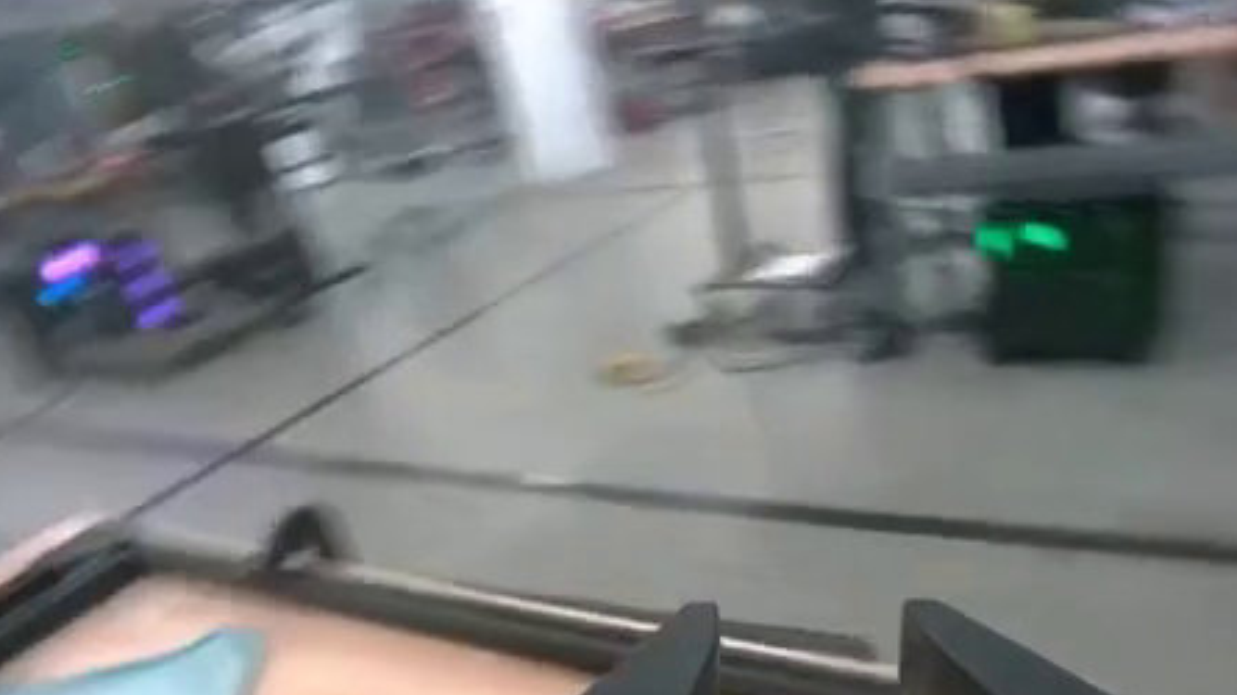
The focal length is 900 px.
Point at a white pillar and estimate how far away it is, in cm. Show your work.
Location: (537, 40)
Edge pixels: (499, 82), (595, 56)
Span in pixels = √((595 - 499)² + (82 - 56)²) = 99 px
Real span ≈ 59.9 cm
Depth = focal length · real span / span in pixels = 900 · 59.9 / 99 = 544.5 cm
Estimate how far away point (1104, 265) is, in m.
2.48
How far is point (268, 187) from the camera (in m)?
4.23
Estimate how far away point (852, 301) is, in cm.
332.5
